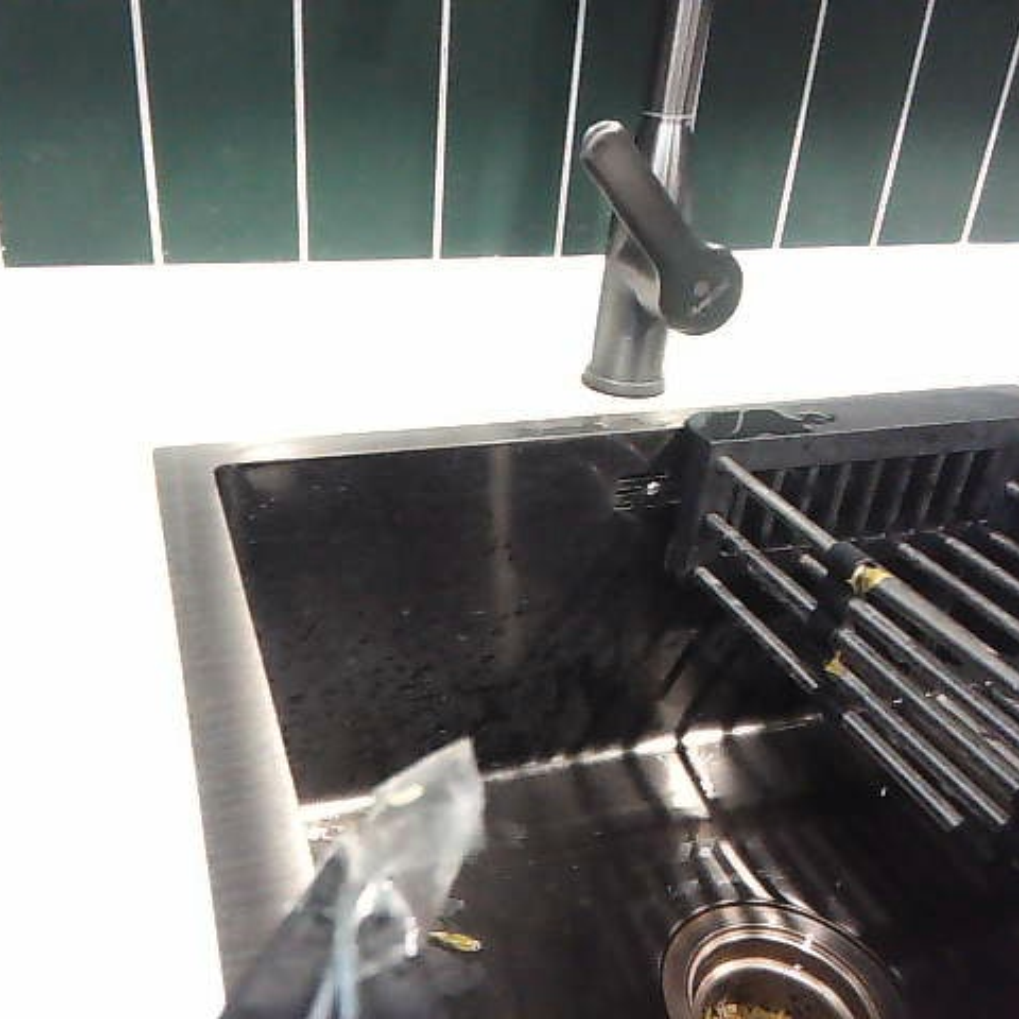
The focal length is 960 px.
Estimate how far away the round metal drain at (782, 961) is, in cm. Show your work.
Actual size ≈ 10.1 cm
Opposite edges: (663, 961), (877, 961)
Size in pixels = 877 - 663 = 214 px
Distance from the camera = focal length · actual size / size in pixels = 960 · 10.1 / 214 = 45.3 cm
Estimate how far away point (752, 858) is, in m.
0.51
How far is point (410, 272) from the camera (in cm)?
54.9
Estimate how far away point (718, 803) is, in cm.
54.4
